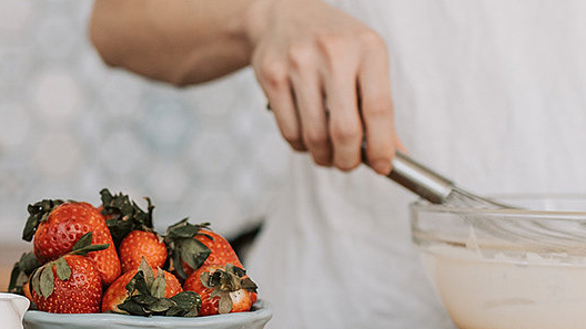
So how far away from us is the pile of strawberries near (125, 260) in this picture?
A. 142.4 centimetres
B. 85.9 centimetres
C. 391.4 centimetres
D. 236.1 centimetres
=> B.
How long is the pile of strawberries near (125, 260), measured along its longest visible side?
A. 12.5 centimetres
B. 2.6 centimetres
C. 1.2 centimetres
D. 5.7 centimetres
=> A.
